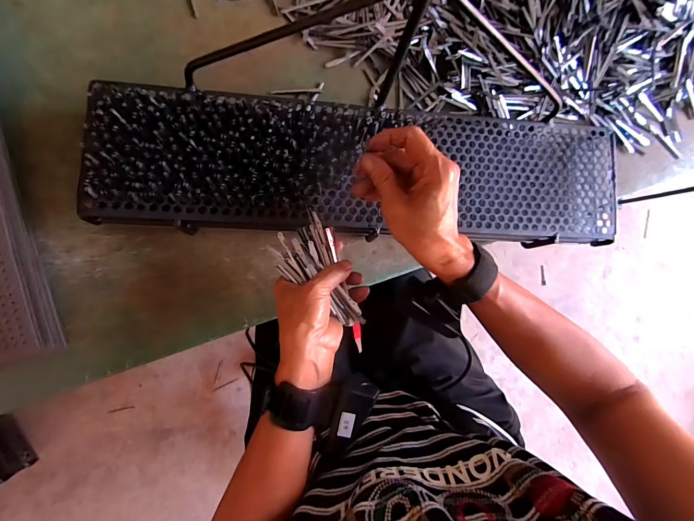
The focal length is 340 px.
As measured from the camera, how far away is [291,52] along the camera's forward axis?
44.4 centimetres

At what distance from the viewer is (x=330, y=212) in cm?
37.2

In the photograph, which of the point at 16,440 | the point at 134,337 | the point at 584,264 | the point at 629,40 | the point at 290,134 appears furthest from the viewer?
the point at 584,264

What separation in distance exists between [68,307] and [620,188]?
753 millimetres

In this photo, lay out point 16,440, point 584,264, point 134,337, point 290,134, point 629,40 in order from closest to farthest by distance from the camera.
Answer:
1. point 290,134
2. point 134,337
3. point 629,40
4. point 16,440
5. point 584,264

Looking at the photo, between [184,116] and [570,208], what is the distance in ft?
1.46

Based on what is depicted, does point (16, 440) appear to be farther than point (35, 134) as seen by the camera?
Yes

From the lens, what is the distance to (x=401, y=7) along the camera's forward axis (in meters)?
0.44

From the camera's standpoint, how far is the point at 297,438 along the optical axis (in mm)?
297

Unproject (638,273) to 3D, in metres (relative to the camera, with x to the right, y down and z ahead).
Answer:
(0.954, 0.044, 1.104)

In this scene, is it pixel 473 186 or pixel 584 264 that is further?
pixel 584 264

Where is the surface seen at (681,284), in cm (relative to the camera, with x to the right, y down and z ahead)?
(111.3, 8.1, 112.0)

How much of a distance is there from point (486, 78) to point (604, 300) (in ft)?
3.28

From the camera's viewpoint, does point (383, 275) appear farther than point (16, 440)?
No

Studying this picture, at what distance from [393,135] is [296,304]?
0.17 metres

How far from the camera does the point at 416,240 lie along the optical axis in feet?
0.93

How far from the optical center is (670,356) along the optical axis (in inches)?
43.60

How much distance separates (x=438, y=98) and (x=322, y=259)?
28.7cm

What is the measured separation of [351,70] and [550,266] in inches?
37.57

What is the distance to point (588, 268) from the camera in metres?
1.09

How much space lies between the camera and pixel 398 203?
0.28 m

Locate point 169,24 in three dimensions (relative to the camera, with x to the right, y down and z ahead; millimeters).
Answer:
(-226, -302, 431)

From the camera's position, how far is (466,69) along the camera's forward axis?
439 millimetres
